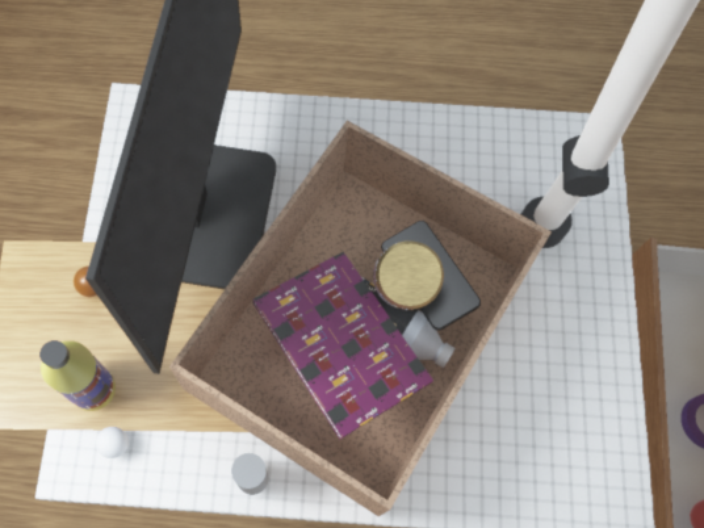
1. From the spot at pixel (436, 197), how far is the ball located at (112, 443)?
Approximately 0.530 m.
2. How far into the scene is the bottle located at (76, 374), counting from the camera?
Approximately 0.840 m.
3. Between the spot at pixel (436, 197) and the monitor located at (181, 154), what's closest to the camera?
The monitor located at (181, 154).
